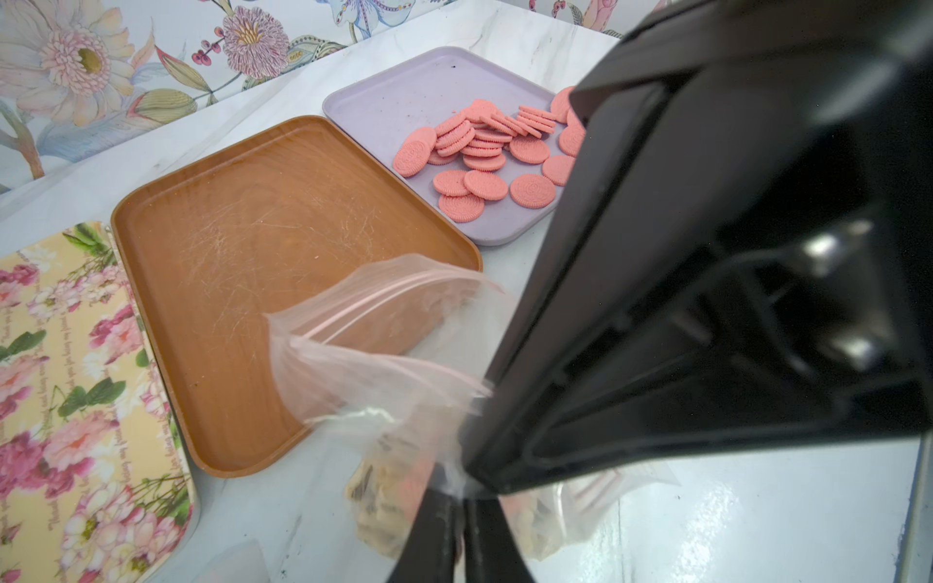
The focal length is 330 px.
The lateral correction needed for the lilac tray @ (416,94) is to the left.
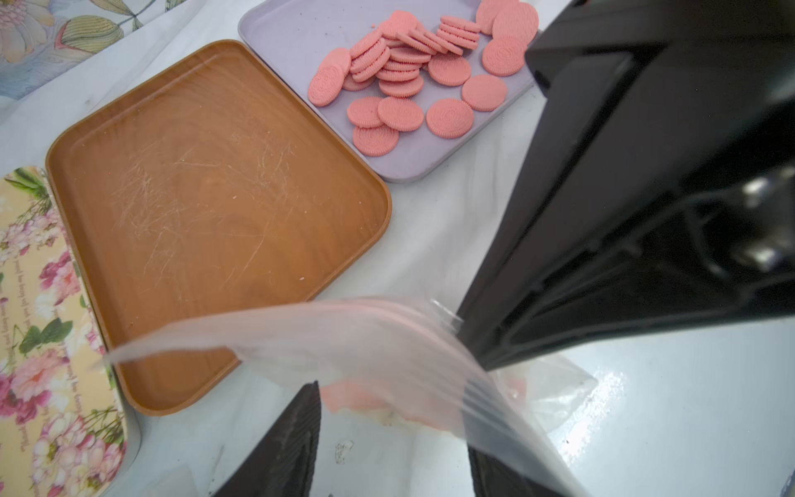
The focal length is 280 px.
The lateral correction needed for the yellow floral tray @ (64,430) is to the left.
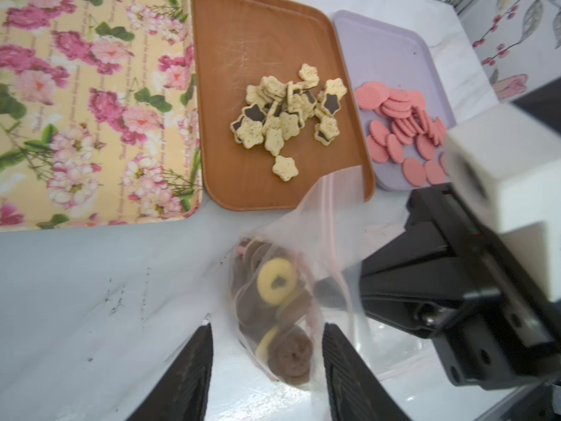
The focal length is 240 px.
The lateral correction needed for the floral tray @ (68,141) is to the left.
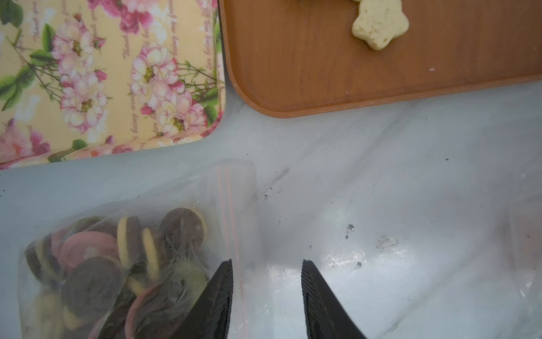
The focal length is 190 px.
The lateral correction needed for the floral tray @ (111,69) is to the left.
